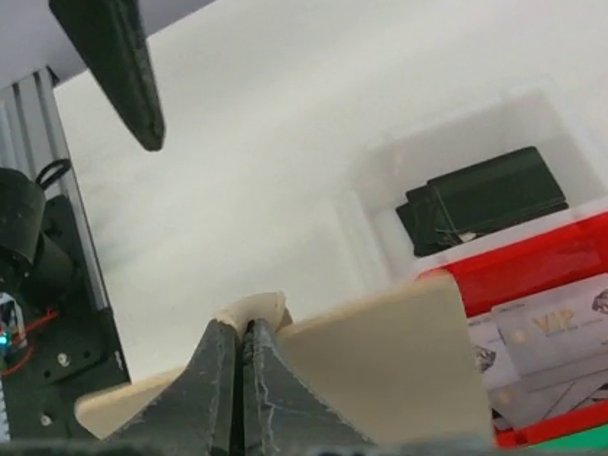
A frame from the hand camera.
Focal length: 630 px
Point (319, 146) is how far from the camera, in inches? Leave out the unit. 23.2
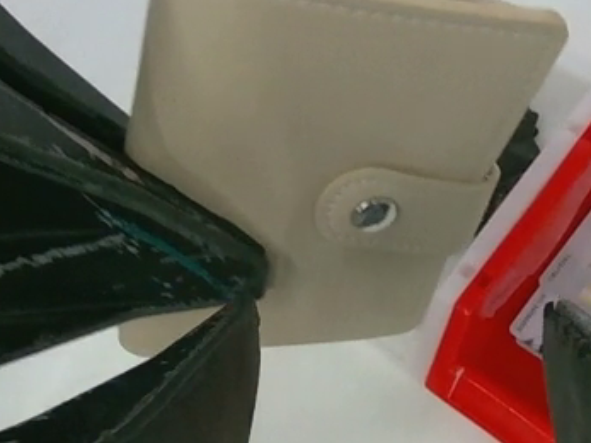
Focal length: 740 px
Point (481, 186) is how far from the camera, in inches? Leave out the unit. 6.3
